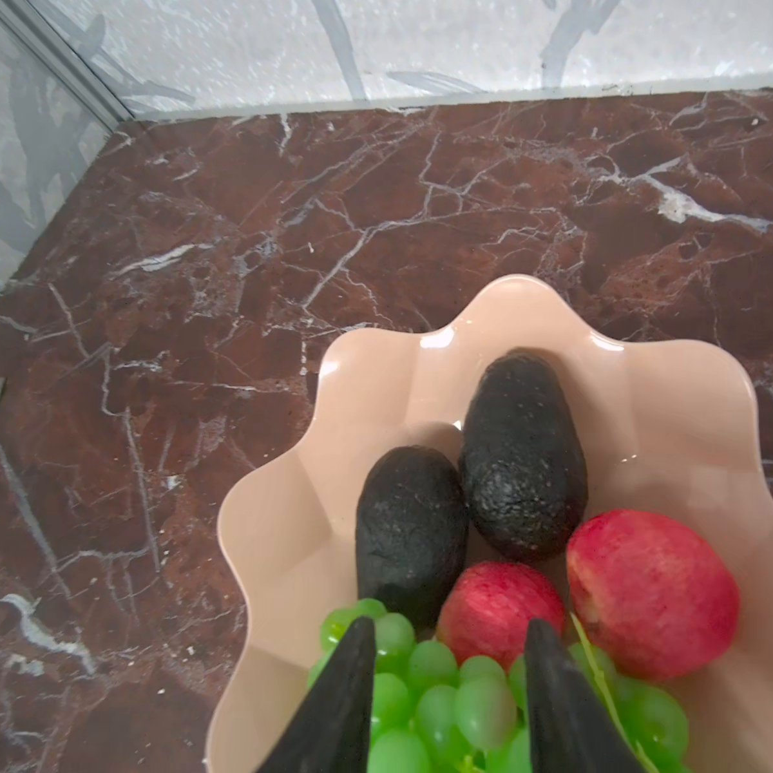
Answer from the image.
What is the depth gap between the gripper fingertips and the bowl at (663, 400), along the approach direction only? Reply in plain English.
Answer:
The along-axis distance from the fingertips to the bowl at (663, 400) works out to 11.0 cm.
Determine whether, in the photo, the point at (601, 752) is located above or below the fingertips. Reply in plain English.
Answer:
In the photo, the point at (601, 752) is below the fingertips.
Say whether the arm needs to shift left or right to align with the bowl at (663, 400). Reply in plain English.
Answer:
To reach the bowl at (663, 400), the hand has to go right.
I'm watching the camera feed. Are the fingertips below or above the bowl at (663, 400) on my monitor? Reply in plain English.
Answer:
In the photo, the fingertips are below the bowl at (663, 400).
